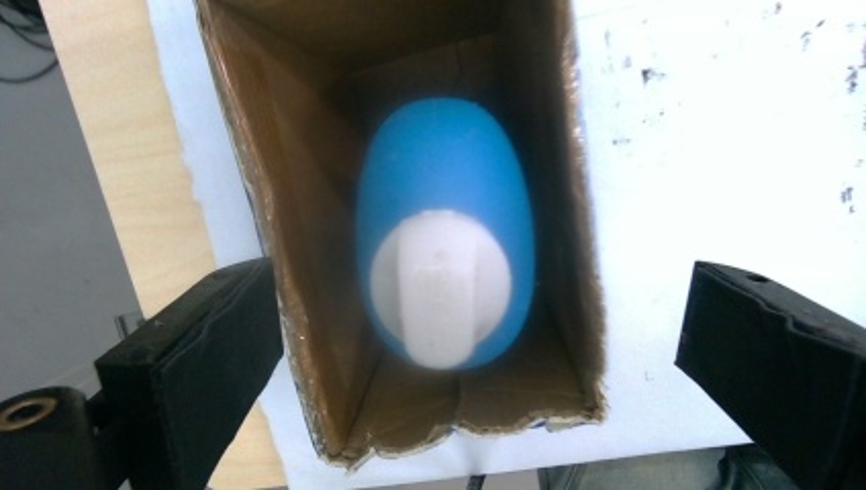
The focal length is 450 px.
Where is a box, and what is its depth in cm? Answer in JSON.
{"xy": [319, 64], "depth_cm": 21.2}
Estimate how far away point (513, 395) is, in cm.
14.9
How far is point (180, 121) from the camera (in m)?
0.306
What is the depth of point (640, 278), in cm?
29.0
